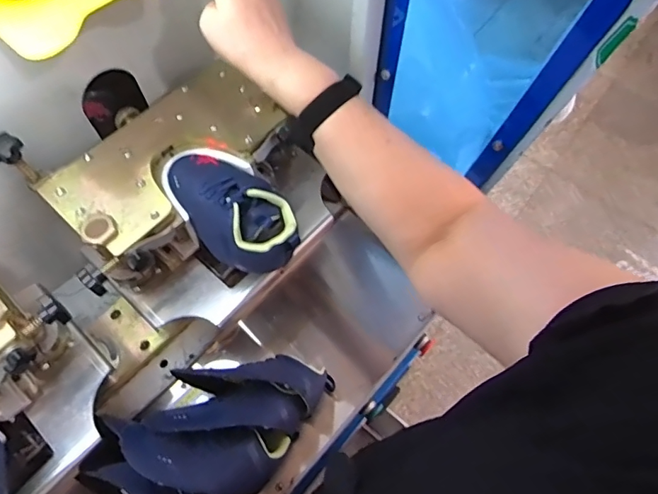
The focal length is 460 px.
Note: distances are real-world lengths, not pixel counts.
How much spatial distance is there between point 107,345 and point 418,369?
1030 millimetres

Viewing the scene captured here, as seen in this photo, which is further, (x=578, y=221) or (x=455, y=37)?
(x=578, y=221)

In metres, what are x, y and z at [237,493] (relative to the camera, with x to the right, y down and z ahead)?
(-0.105, 0.284, 0.530)

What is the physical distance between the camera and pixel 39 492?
47.5cm

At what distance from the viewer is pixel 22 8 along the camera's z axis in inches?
14.80

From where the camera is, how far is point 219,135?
0.571 meters

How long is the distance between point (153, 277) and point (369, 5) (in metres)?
0.408

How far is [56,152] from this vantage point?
0.540 m

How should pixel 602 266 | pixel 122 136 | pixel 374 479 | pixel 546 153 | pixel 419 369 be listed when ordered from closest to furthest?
pixel 602 266
pixel 374 479
pixel 122 136
pixel 419 369
pixel 546 153

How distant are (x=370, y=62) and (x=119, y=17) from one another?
0.980 ft

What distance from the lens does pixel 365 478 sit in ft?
1.421

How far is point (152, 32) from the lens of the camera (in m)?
0.583

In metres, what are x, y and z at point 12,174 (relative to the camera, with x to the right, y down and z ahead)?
(-0.369, -0.085, 0.537)

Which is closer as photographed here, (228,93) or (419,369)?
(228,93)

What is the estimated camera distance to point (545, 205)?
173.4 cm

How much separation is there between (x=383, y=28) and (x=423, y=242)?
24.6 centimetres

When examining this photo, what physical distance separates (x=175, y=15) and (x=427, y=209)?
1.414ft

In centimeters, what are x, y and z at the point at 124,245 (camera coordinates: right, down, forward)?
(-22.2, -0.1, 50.2)

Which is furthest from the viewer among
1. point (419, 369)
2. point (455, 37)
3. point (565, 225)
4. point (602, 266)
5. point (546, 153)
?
point (546, 153)

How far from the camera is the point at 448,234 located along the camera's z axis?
395 millimetres

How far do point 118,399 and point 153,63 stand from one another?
46.8 centimetres

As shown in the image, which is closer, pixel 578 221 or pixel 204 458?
pixel 204 458

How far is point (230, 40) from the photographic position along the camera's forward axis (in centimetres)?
41.1
